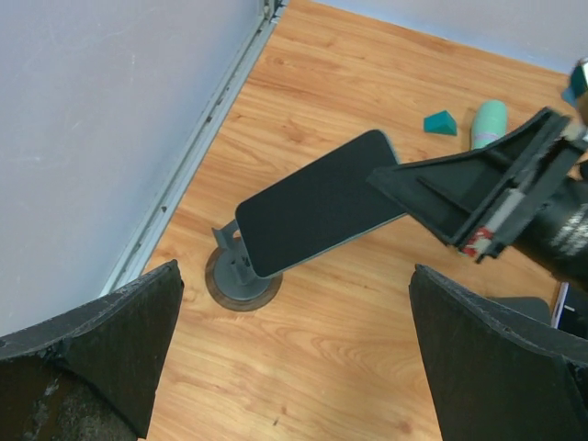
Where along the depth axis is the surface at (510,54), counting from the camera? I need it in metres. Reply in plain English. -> Along the camera's viewing axis, the surface at (510,54) is 0.644 m out.
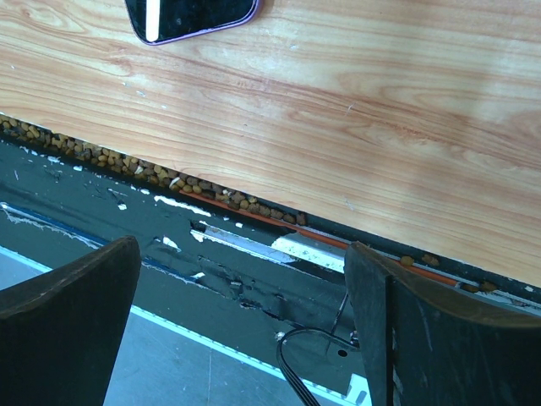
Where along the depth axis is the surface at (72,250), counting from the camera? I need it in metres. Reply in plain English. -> Along the camera's viewing axis, the surface at (72,250) is 0.299 m out.
